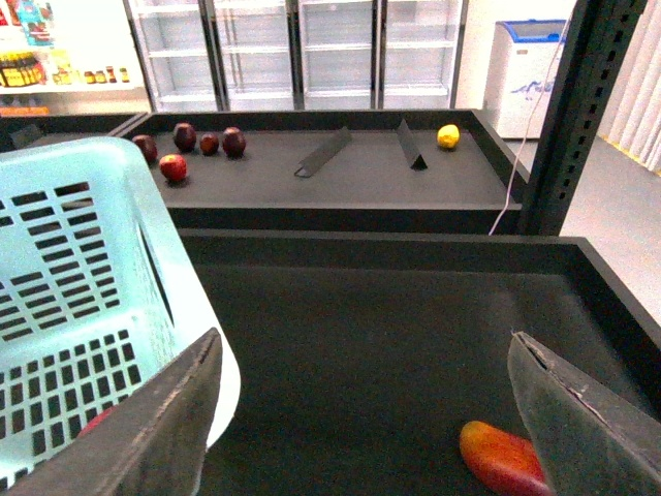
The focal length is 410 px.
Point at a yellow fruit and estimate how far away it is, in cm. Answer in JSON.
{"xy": [446, 135], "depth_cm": 126.2}
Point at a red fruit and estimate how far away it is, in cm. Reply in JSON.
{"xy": [172, 166], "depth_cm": 110.2}
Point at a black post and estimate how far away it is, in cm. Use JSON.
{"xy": [578, 103], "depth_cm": 63.3}
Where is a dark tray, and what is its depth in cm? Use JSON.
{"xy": [372, 331], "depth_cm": 66.4}
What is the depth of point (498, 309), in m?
0.700
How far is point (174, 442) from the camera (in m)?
0.074
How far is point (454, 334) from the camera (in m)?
0.654
